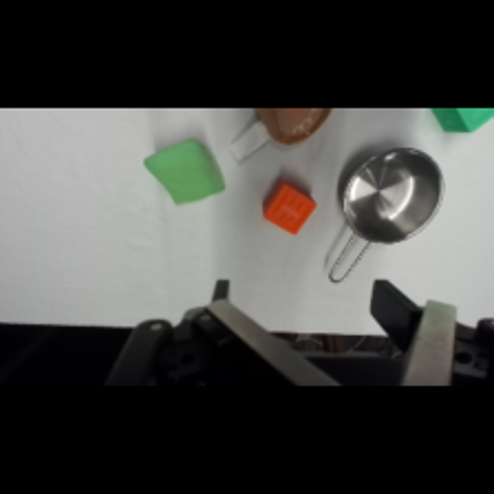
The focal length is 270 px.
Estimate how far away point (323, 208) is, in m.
0.43
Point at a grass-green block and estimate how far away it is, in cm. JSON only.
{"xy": [188, 170], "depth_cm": 37.0}
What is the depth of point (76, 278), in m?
0.50
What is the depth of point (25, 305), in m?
0.53
